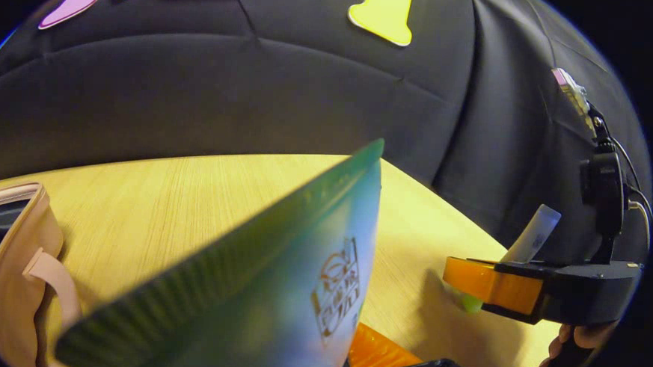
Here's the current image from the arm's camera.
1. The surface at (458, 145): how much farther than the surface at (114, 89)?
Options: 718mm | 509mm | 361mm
361mm
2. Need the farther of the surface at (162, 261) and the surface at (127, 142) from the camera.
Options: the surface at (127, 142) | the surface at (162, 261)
the surface at (127, 142)
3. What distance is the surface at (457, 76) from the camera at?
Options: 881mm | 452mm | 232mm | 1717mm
452mm
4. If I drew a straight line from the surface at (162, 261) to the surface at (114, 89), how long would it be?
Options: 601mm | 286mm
286mm
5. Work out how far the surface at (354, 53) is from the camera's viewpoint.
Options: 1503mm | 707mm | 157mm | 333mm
333mm
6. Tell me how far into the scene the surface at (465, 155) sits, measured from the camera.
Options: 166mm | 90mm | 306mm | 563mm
563mm
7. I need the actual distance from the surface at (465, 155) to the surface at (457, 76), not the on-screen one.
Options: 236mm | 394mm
236mm
